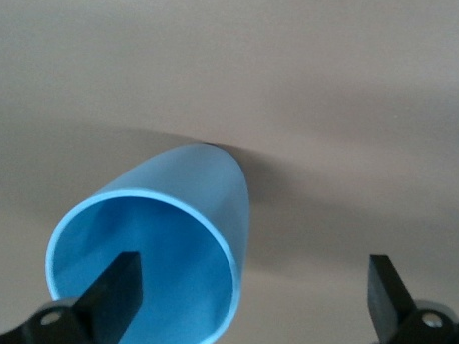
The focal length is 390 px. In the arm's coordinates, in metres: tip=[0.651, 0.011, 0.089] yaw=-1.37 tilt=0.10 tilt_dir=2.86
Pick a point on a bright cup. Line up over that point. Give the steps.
Bright cup: pixel (196, 273)
Spot straight below the gripper: (272, 185)
Gap right in the image ≈ -0.040 m
Gap up in the image ≈ -0.032 m
Image right, in the arm's axes = (cos(yaw), sin(yaw)) = (cos(-1.37), sin(-1.37)) = (0.199, -0.980)
Image up, in the arm's axes = (-sin(yaw), cos(yaw)) = (0.980, 0.199)
Move = gap right × image right + gap up × image up = -0.040 × (0.199, -0.980) + (-0.032) × (0.980, 0.199) = (-0.039, 0.033) m
New position = tip + move = (0.651, 0.011) + (-0.039, 0.033) = (0.612, 0.044) m
Distance to move = √((-0.039)² + 0.033²) = 0.051 m
Lined up already (within 0.02 m)? 0.051 ≥ 0.02, so no
